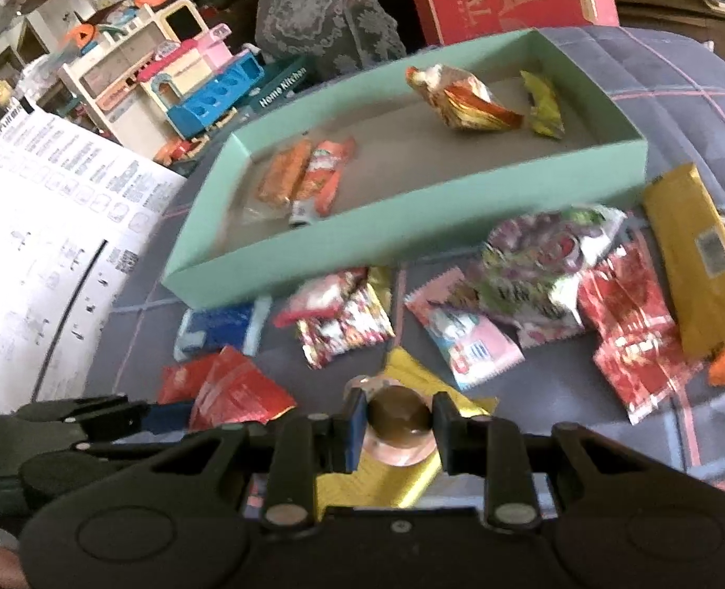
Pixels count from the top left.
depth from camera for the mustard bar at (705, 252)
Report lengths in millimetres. It's roughly 150 millimeters from the lens.
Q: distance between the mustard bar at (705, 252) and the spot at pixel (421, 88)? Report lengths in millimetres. About 267 millimeters apart.
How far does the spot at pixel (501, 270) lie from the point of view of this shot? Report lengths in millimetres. I'd estimate 182 millimeters.
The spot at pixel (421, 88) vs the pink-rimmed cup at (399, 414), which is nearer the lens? The pink-rimmed cup at (399, 414) is closer.
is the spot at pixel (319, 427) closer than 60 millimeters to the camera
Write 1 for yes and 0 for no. 0
